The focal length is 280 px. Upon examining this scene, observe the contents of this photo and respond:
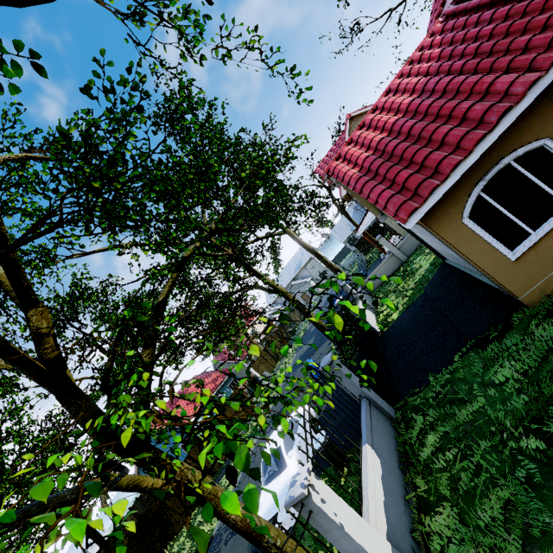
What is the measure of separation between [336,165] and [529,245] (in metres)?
5.34

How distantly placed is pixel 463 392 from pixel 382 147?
620cm

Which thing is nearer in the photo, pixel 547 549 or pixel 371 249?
pixel 547 549

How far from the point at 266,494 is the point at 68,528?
9533mm

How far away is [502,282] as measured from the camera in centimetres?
599

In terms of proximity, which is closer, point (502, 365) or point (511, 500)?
point (511, 500)

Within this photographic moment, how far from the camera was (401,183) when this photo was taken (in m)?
6.25

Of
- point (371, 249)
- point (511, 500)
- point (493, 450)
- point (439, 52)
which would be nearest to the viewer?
point (511, 500)

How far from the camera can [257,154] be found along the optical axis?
10250 millimetres

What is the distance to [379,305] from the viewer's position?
1583cm

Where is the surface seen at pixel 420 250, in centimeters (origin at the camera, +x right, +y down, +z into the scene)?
(876, -161, 1684)

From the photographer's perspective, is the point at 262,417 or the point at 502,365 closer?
the point at 262,417

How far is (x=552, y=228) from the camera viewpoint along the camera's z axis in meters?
5.56

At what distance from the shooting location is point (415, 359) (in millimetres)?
8609

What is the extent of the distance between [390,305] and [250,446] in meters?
1.90

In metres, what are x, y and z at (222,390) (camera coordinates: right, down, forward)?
(-6.27, 13.20, 32.12)

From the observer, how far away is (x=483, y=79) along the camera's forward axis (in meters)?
5.59

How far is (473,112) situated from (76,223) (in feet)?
25.5

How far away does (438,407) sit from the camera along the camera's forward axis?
6.36 m

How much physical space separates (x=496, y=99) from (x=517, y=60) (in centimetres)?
75

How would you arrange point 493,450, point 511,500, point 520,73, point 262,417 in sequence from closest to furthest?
point 262,417 < point 511,500 < point 493,450 < point 520,73

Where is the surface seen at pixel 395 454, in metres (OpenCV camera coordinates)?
(2.61, 3.92, 6.07)

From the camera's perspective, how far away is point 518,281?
5902mm
